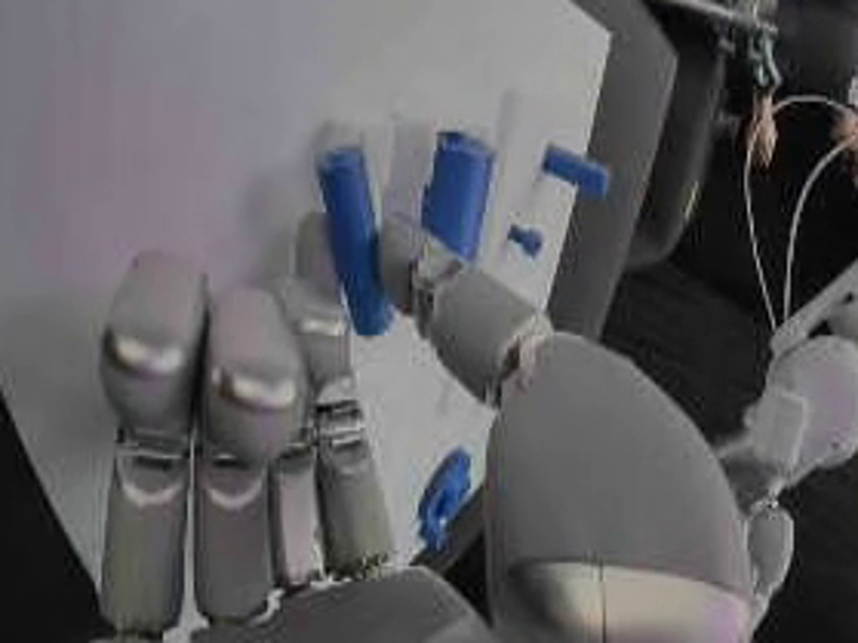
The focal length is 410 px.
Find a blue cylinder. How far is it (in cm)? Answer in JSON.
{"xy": [456, 195], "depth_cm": 14.9}
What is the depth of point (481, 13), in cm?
15.6
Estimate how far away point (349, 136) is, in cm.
13.4
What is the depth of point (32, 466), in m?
0.092
